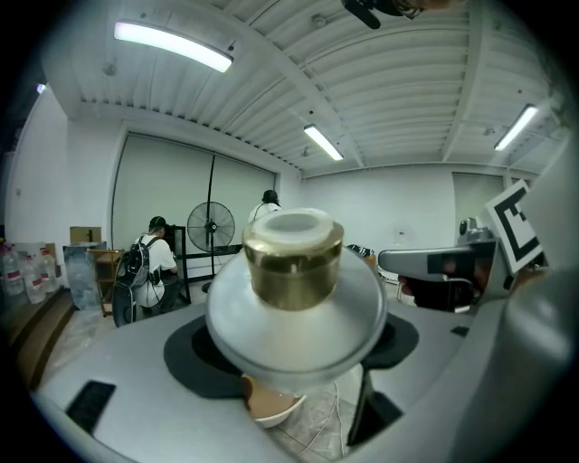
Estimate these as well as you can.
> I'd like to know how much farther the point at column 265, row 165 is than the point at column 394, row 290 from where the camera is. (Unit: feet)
3.4 feet behind.
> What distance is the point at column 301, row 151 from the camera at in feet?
The camera is 9.4 feet from the point at column 301, row 151.
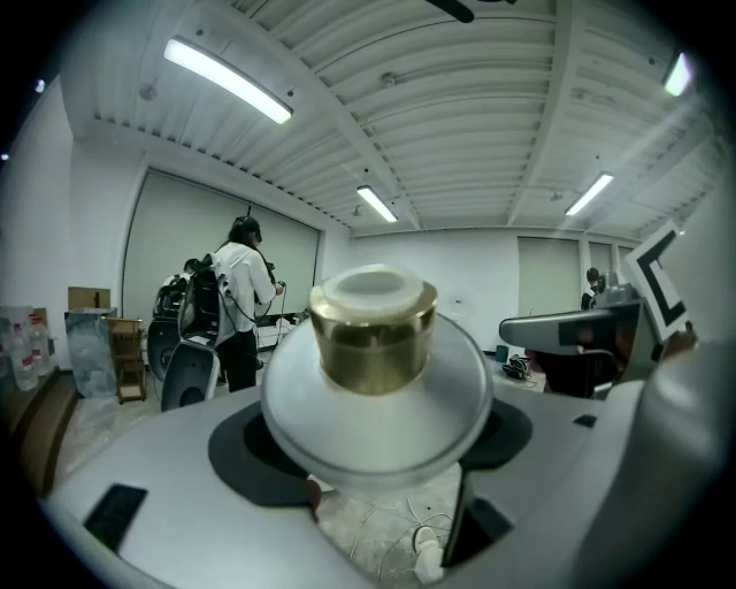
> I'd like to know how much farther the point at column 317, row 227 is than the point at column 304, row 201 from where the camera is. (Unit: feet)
1.8 feet behind.
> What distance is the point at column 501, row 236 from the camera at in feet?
The camera is 9.6 feet from the point at column 501, row 236.
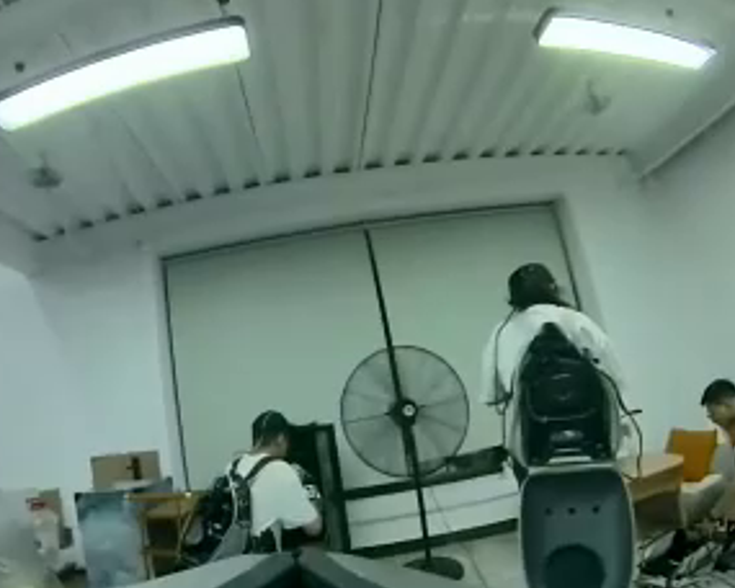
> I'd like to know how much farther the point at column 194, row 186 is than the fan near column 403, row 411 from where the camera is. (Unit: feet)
1.6 feet behind.
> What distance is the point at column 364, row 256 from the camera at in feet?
The camera is 10.1 feet from the point at column 364, row 256.
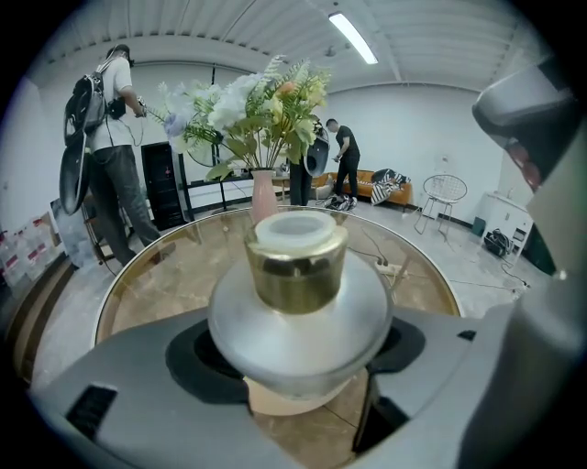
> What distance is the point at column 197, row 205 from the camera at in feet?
The camera is 5.9 feet from the point at column 197, row 205.
